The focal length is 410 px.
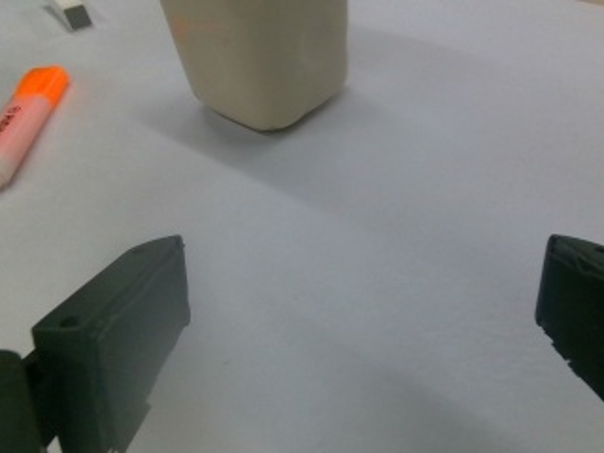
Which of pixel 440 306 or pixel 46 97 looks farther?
pixel 46 97

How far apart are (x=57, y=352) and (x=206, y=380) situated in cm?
9.4

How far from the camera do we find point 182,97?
28.0 cm

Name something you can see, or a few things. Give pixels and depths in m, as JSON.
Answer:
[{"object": "beige cup", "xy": [261, 57], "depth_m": 0.201}]

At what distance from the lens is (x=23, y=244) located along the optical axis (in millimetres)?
203

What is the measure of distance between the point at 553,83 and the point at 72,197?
293 millimetres

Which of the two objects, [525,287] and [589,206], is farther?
[589,206]

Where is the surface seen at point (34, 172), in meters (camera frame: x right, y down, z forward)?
(-0.151, -0.031, 0.241)

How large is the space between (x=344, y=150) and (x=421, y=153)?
0.138 ft

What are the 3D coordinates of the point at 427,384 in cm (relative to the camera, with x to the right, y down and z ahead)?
(4.3, 5.4, 13.9)

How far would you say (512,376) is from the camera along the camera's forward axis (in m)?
0.137

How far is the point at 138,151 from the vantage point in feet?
0.801

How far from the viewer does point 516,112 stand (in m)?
0.235

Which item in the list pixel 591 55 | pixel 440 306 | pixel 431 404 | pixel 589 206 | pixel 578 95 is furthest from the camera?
pixel 591 55

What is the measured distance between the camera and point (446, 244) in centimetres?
17.7

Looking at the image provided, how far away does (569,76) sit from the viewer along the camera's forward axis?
0.255 m

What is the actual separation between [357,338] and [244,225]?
0.256 feet

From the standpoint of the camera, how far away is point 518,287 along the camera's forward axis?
15.9 cm
